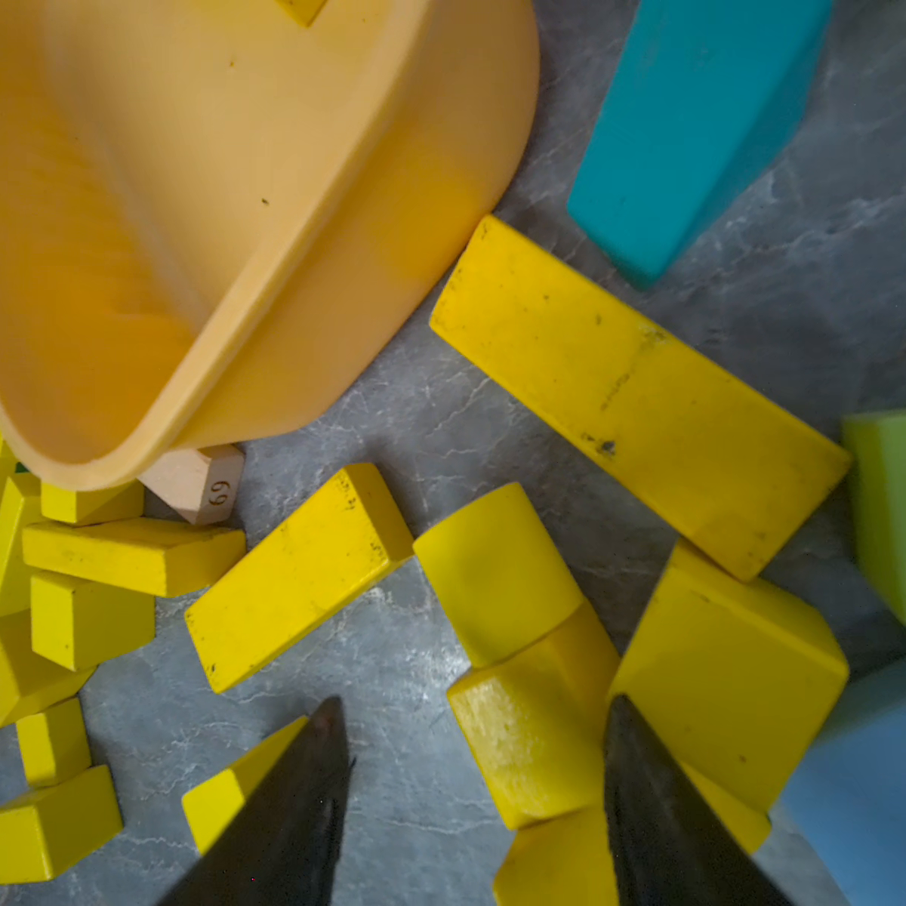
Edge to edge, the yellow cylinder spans 2.8 centimeters.
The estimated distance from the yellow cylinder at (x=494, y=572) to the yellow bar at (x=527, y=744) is 3.3 centimeters.
